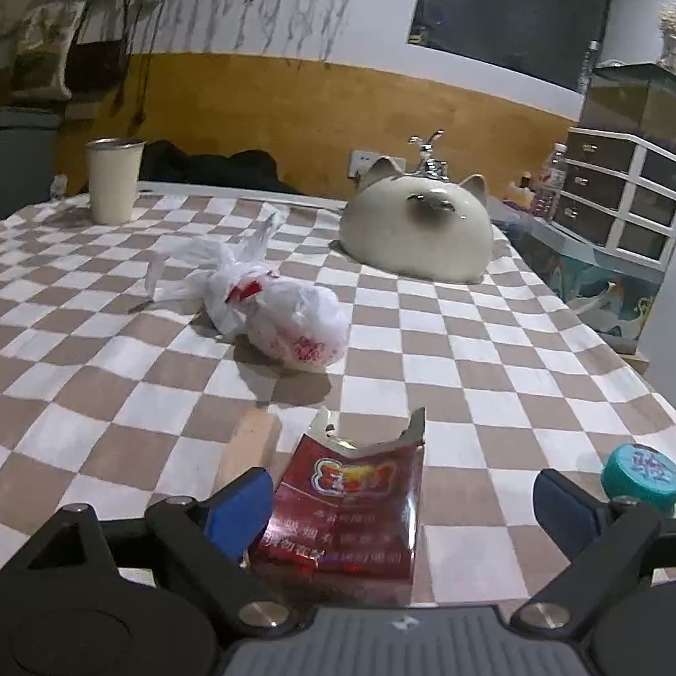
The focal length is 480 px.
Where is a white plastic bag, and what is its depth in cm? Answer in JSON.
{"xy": [296, 321], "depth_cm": 25.1}
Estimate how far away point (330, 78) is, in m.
1.251
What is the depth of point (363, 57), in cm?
123.9
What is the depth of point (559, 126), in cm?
140.7
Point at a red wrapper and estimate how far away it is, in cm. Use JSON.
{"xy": [314, 542], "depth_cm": 14.1}
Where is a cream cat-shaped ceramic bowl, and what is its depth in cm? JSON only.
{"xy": [410, 225], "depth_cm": 48.3}
